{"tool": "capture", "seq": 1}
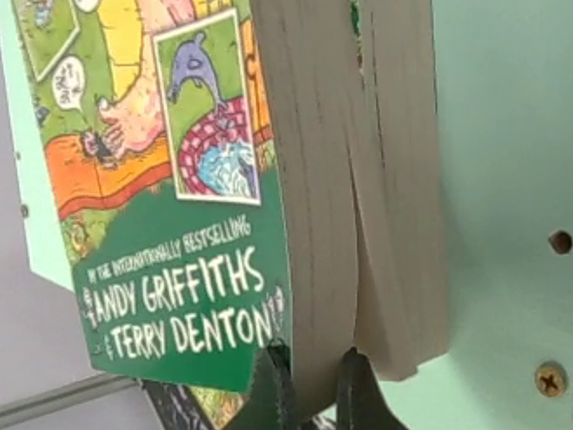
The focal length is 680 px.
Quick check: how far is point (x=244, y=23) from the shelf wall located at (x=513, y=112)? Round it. roughly 6cm
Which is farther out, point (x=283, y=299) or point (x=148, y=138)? That's point (x=148, y=138).
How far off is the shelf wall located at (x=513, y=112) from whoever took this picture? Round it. 14cm, roughly.
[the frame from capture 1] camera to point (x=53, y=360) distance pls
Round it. Looks like 106cm.
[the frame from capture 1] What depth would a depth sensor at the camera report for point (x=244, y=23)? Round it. About 14cm from the camera.
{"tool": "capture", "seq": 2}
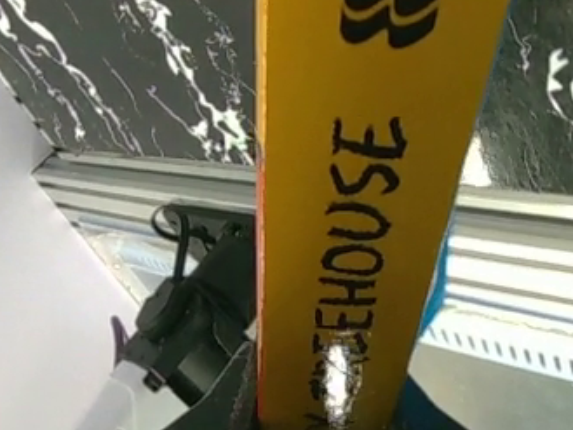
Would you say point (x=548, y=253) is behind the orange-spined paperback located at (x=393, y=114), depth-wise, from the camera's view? Yes
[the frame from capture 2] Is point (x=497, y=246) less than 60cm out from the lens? Yes
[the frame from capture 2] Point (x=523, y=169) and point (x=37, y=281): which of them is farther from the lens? Point (x=37, y=281) is further.
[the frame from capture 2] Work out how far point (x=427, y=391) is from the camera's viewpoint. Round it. It's roughly 58cm from the lens.
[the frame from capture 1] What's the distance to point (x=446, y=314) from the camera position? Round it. The camera is 16cm from point (x=446, y=314).
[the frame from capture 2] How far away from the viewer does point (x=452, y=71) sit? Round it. Close to 7cm.
